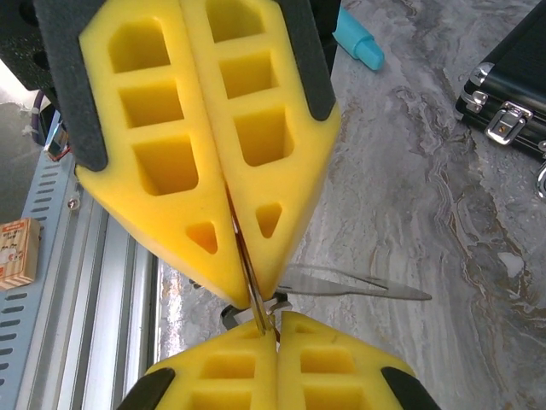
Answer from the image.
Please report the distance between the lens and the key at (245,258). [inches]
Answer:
2.5 inches.
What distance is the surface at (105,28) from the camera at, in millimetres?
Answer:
63 millimetres.
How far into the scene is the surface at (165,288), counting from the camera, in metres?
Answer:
0.277 metres.
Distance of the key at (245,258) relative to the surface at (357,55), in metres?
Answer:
0.405 metres.
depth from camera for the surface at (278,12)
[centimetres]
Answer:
6.8 centimetres.
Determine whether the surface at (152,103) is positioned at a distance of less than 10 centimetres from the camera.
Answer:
Yes.
